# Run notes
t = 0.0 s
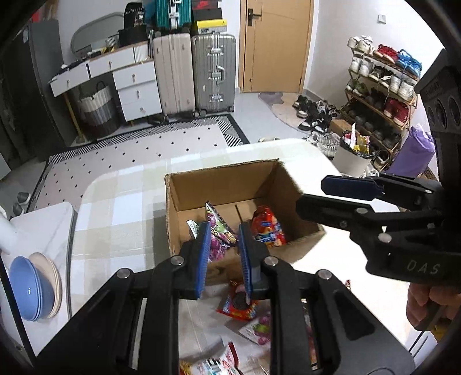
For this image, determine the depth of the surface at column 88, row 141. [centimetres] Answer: 126 cm
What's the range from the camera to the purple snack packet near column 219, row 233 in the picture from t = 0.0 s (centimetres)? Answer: 27 cm
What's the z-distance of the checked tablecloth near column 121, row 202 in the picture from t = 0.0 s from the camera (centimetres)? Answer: 33 cm
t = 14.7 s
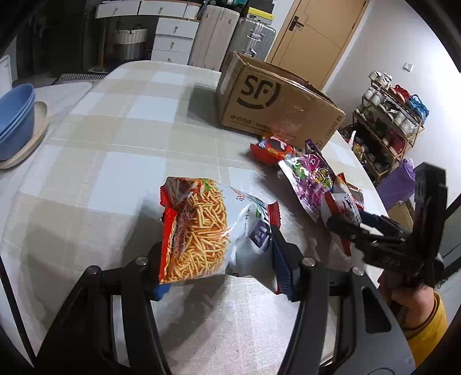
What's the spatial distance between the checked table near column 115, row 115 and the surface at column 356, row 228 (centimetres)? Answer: 34 cm
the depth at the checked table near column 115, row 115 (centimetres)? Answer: 21 cm
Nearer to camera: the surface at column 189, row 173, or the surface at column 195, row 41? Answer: the surface at column 189, row 173
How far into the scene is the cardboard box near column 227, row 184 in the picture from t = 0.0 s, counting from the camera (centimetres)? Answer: 31 cm
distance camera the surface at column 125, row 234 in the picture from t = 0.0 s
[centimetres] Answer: 29 cm
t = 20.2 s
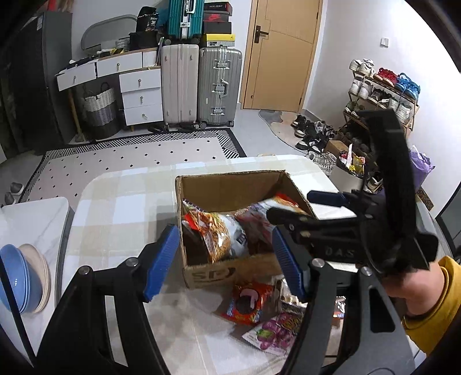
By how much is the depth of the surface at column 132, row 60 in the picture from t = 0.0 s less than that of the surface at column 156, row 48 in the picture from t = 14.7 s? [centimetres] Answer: 16 cm
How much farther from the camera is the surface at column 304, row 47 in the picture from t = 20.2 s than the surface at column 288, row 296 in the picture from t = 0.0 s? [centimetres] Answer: 150 cm
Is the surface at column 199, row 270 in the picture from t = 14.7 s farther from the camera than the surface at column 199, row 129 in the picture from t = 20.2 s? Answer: no
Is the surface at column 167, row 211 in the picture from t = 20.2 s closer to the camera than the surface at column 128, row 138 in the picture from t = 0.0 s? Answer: yes
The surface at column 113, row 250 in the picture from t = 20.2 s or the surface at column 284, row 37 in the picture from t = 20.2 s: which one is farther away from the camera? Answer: the surface at column 284, row 37 in the picture from t = 20.2 s
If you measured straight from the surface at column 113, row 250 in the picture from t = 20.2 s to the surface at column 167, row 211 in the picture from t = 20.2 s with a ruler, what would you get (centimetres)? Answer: 14 cm
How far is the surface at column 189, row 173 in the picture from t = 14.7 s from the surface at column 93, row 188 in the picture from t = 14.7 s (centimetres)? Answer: 11 cm
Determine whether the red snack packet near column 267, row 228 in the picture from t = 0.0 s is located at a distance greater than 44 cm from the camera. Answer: no
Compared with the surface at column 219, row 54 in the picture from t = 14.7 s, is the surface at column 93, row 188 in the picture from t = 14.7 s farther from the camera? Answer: no
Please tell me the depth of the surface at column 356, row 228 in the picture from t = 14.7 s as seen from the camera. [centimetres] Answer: 14 cm
